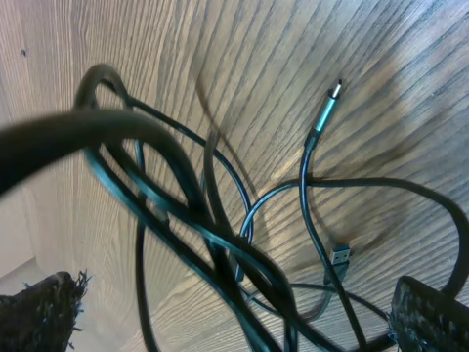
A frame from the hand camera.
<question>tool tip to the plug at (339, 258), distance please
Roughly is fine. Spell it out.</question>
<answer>fifteen centimetres</answer>
